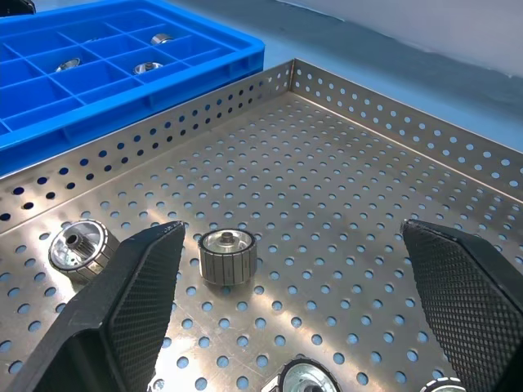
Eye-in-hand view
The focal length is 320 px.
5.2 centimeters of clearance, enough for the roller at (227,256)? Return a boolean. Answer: true
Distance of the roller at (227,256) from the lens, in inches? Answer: Around 7.5 inches.
